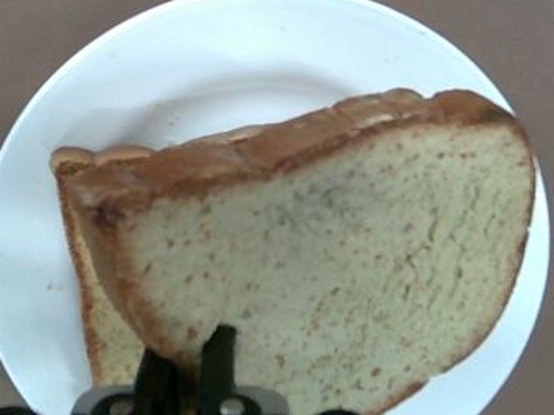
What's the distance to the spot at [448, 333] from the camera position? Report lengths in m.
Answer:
around 0.196 metres
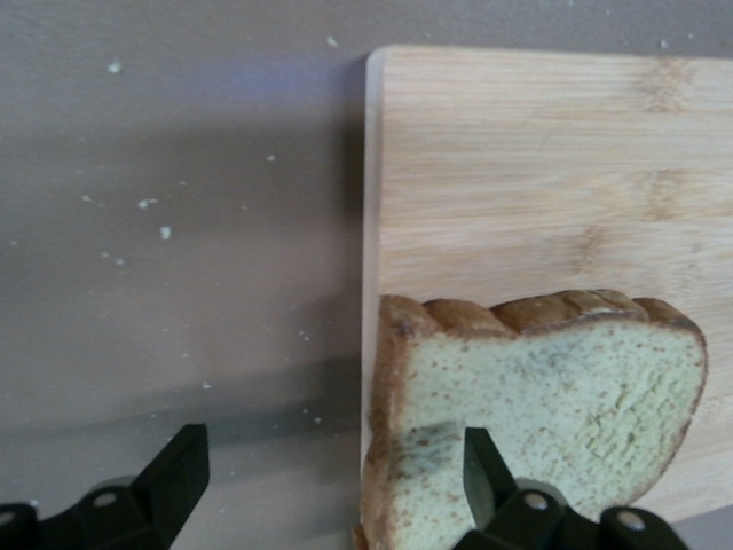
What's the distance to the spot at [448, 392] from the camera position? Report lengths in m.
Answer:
around 0.143 metres
